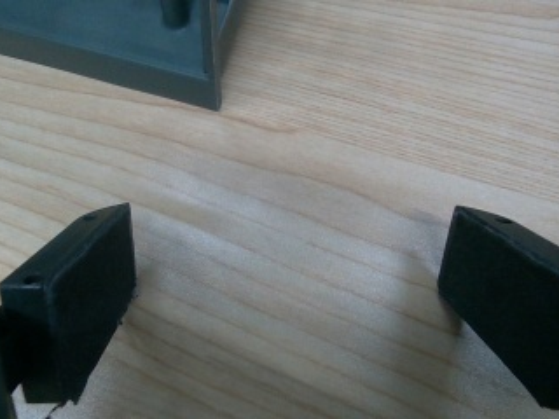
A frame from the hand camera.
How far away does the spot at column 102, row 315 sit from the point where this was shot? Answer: 72 mm.
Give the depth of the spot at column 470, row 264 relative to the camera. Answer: 82 mm, roughly.
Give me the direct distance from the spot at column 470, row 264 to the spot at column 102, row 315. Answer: 76 mm or so.
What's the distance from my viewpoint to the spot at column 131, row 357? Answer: About 90 mm from the camera.
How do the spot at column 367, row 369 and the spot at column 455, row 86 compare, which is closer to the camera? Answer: The spot at column 367, row 369, by the look of it.
